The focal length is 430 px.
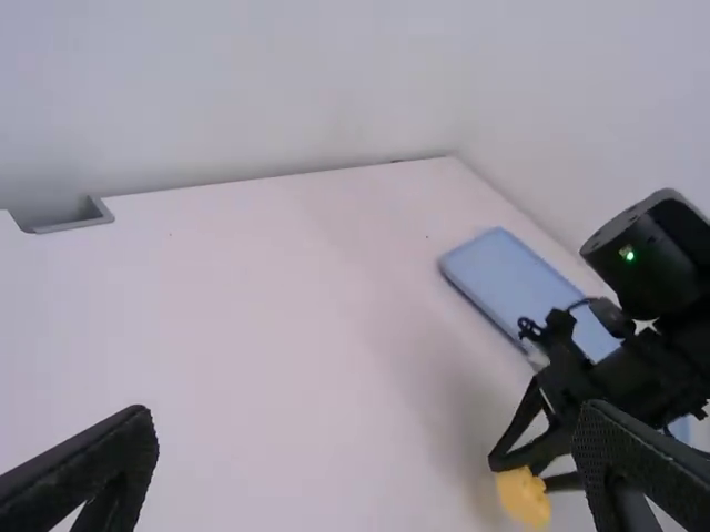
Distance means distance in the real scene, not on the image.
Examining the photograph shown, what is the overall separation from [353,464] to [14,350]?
229mm

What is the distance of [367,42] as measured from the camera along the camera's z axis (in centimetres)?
51.8

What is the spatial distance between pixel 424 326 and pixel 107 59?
14.61 inches

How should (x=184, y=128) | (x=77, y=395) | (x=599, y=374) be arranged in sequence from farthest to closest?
1. (x=184, y=128)
2. (x=599, y=374)
3. (x=77, y=395)

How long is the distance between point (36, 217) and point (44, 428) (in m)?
0.187

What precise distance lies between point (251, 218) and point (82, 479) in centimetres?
40.5

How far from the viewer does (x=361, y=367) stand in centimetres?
38.6

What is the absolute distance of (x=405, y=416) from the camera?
1.214 feet

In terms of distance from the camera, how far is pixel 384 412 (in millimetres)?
362

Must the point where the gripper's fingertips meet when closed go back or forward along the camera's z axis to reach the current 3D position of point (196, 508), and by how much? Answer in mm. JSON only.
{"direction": "forward", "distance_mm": 151}

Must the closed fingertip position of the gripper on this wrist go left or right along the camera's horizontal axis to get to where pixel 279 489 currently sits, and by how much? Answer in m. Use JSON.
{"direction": "left", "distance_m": 0.055}

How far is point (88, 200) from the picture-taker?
378 millimetres

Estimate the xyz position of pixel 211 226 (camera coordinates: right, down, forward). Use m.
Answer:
(-0.149, -0.042, 0.422)

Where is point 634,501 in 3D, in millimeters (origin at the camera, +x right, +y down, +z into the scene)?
(50, 43, 80)

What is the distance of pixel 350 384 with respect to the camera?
0.366 meters

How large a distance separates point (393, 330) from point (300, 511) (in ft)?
0.671

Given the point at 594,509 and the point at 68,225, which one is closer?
the point at 594,509

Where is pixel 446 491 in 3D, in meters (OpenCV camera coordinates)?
(0.064, 0.173, 0.336)

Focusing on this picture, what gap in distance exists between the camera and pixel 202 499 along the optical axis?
25.0 cm

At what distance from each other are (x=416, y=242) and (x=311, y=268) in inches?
7.93

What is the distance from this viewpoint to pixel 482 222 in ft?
2.534

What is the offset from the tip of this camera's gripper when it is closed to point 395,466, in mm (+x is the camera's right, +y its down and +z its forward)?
(23, 116, 236)

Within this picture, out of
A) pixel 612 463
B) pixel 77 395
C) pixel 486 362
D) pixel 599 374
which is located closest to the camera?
pixel 612 463

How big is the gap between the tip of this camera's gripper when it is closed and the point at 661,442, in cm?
5.5

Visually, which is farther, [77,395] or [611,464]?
[77,395]

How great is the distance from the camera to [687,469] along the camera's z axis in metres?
0.063
